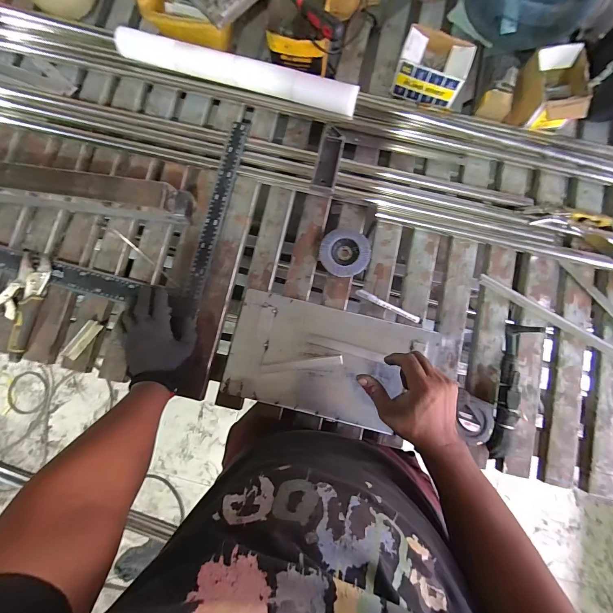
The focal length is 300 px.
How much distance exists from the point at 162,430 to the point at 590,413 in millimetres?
1467

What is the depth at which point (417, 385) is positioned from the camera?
401mm

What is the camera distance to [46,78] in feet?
2.10

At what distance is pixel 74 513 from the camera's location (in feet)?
0.91

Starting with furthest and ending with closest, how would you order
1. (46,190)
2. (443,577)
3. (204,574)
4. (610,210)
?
(610,210) → (46,190) → (443,577) → (204,574)

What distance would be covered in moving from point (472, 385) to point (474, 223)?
0.32 m

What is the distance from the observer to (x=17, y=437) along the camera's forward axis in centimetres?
138.3

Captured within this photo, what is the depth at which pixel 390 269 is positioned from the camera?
589 mm

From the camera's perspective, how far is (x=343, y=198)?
60.2cm

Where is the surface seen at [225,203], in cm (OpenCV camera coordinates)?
(-15.9, -20.2, 59.2)

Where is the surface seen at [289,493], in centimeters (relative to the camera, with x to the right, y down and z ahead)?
(-1.8, 20.0, 32.2)

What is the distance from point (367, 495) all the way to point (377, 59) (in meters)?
0.81

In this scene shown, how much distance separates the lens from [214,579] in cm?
24.7

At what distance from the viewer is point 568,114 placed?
55.4 cm

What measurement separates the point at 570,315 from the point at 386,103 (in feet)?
1.82

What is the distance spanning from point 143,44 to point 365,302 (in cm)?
64.1

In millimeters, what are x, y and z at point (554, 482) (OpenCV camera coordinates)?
(432, 307, 526)

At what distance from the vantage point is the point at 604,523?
1268 millimetres

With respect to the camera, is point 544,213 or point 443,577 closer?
point 443,577

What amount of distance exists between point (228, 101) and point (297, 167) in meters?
0.20

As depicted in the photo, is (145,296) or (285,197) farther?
(285,197)

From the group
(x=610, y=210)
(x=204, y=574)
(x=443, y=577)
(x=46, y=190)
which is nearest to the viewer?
(x=204, y=574)

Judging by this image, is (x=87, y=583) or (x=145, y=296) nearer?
(x=87, y=583)
